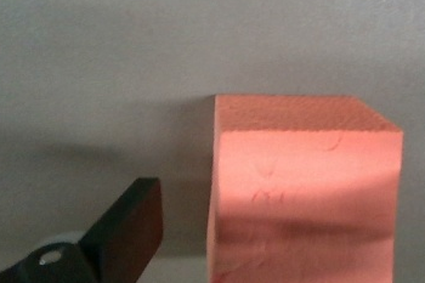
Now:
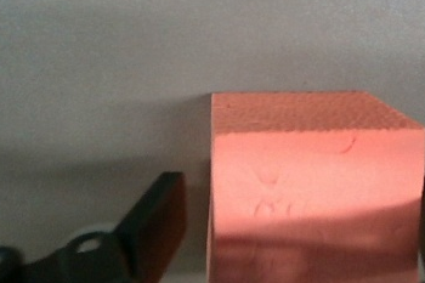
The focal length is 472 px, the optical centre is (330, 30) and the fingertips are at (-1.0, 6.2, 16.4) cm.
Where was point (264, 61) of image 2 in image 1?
[263, 67]
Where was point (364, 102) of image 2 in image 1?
[352, 106]
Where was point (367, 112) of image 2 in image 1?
[353, 115]
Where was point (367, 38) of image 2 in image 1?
[356, 48]
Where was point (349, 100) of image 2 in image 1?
[338, 104]
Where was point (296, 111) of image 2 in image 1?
[291, 112]
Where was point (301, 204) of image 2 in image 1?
[293, 194]
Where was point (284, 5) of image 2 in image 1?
[282, 17]
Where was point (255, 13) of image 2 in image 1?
[256, 24]
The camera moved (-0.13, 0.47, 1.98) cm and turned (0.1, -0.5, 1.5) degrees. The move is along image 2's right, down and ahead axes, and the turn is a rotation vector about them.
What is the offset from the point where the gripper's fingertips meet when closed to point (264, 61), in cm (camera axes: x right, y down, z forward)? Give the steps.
In image 1: (263, 67)
Lens distortion: small
With the camera's turn undone = (263, 67) rotated by (-0.1, 0.5, -1.5) degrees = (268, 69)
Shift in y = 69 - 61 = 8 px, too small to triangulate
Depth by eye ≈ 17.5 cm
Right of the camera = (x - centre x) × depth / focal length = (264 - 330) × 17.5 / 472 = -2.4 cm
Down from the camera = (y - centre y) × depth / focal length = (61 - 30) × 17.5 / 472 = 1.1 cm
From the fingertips = (right, down, depth) - fingertips = (-2.4, 1.1, 17.5) - (-1.0, 6.2, 16.4) = (-1.4, -5.1, 1.1) cm
Between the fingers? no
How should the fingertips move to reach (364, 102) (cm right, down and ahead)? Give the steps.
In image 1: (352, 106)
Lens distortion: small
With the camera's turn undone = (352, 106) rotated by (-0.1, 0.5, -1.5) degrees = (358, 106)
Shift in x = 358 - 364 = -6 px, too small to triangulate
Depth by eye ≈ 16.5 cm
Right of the camera = (x - centre x) × depth / focal length = (364 - 330) × 16.5 / 472 = 1.2 cm
Down from the camera = (y - centre y) × depth / focal length = (102 - 30) × 16.5 / 472 = 2.5 cm
From the fingertips = (right, down, depth) - fingertips = (1.2, 2.5, 16.5) - (-1.0, 6.2, 16.4) = (2.2, -3.7, 0.1) cm
Between the fingers? no
